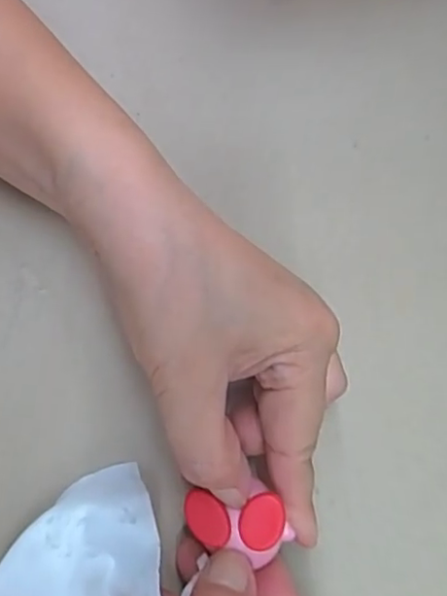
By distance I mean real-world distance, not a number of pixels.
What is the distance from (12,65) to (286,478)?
6.90 inches

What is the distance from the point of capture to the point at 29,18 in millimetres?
202

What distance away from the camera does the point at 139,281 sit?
17.8 centimetres

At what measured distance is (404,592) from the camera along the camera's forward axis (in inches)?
9.59

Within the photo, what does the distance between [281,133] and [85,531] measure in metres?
0.193

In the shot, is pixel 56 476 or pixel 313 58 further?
pixel 313 58

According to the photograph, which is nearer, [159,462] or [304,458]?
[304,458]

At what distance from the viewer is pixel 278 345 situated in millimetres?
186

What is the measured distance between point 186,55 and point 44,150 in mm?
128

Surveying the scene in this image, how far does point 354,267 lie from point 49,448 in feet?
0.503

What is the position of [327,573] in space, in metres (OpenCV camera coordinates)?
(0.033, 0.096, 0.240)

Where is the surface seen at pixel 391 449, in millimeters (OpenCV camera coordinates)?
(62, 55, 254)

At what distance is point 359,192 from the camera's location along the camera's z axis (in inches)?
10.96

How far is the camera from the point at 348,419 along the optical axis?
25.2 centimetres

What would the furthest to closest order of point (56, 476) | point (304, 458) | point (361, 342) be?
point (361, 342) > point (56, 476) > point (304, 458)

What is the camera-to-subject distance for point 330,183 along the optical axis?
27.5 cm

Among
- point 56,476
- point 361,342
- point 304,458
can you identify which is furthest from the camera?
point 361,342

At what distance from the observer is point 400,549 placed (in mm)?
247

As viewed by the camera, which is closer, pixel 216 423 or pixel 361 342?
pixel 216 423

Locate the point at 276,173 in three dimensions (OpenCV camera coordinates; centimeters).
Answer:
(2.4, -6.3, 27.1)

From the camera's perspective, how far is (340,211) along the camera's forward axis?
0.897 feet

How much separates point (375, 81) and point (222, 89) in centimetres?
8.1

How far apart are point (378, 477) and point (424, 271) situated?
0.091 meters
